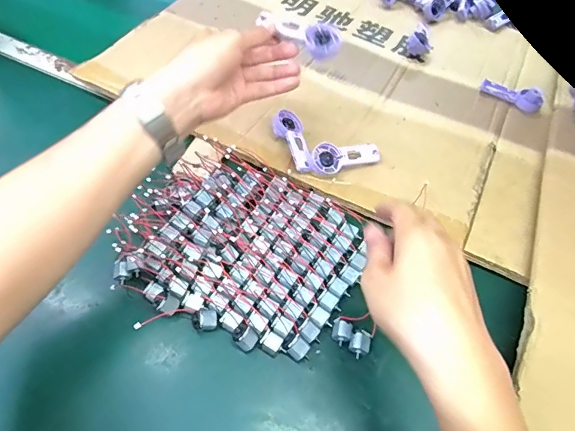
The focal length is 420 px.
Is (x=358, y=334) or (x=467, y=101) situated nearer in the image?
(x=358, y=334)

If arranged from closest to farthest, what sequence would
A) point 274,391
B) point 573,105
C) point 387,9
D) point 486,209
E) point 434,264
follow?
point 434,264, point 274,391, point 486,209, point 573,105, point 387,9

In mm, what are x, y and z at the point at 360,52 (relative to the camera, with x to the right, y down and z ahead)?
(124, -277, 708)

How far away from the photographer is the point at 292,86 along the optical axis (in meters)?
0.455

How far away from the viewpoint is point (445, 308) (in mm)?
267

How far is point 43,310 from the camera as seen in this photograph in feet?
1.428

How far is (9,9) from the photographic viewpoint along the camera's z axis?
82.5 cm

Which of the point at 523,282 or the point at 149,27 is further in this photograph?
the point at 149,27

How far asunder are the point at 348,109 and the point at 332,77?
3.21 inches

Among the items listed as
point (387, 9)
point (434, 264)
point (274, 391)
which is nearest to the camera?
point (434, 264)

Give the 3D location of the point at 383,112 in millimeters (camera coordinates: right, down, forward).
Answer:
(141, -152, 616)

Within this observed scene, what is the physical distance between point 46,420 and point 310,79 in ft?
1.763

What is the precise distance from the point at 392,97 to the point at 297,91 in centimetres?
15.0

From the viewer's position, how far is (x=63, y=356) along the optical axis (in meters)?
0.420

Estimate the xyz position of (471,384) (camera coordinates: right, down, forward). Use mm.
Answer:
(108, 99, 245)

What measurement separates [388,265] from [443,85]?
0.474 meters

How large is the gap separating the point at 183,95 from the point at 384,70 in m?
0.423

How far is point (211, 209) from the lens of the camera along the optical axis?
0.478 meters

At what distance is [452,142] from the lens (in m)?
0.586

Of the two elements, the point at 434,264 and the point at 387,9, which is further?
the point at 387,9

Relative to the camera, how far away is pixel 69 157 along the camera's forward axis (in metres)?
0.346

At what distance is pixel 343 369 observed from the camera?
41.6cm

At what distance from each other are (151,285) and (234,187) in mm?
143
